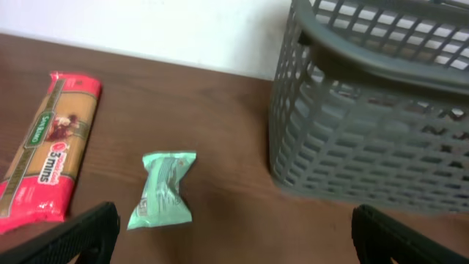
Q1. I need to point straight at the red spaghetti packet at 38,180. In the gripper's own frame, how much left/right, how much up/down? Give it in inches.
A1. left by 10.4 in and down by 4.9 in

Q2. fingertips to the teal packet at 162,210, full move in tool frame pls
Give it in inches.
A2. left by 3.8 in, down by 6.2 in and forward by 6.5 in

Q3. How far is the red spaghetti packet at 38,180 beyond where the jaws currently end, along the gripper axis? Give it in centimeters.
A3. 18.2 cm

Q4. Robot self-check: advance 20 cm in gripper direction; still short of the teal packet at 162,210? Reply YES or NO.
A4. NO

